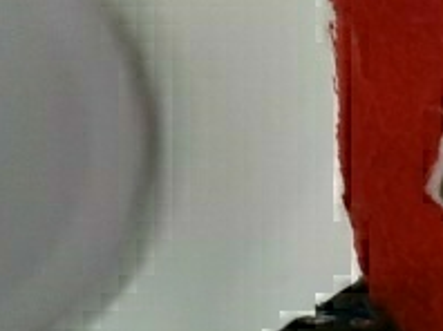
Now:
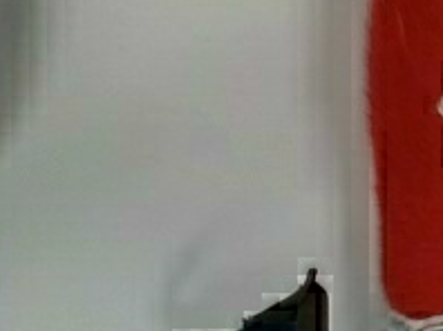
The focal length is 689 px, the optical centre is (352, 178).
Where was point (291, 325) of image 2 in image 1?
on the gripper
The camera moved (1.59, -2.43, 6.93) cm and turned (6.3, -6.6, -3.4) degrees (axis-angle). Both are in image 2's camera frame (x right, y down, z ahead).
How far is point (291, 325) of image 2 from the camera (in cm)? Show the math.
Match in image 1: it moves with the camera, so can't triangulate
Estimated depth: about 12.9 cm
